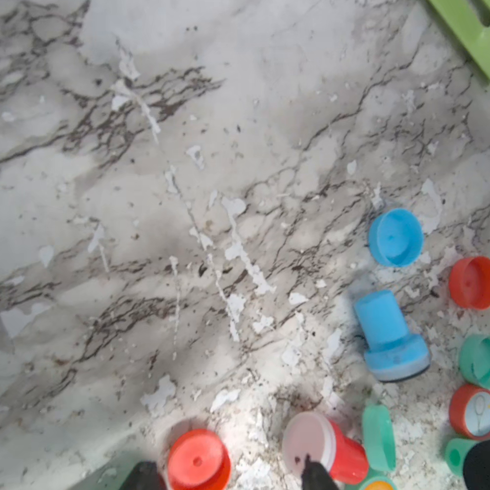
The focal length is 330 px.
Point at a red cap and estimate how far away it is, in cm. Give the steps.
Position in the image: (473, 277)
Edges: (472, 308), (476, 257)
Apparent span = √((476 - 472)² + (308 - 257)²) = 51 px
True span ≈ 2.6 cm
Depth = focal length × true span / apparent span = 330 × 2.6 / 51 = 16.8 cm
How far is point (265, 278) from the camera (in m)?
0.151
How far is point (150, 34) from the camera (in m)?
0.136
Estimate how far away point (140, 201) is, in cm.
13.6
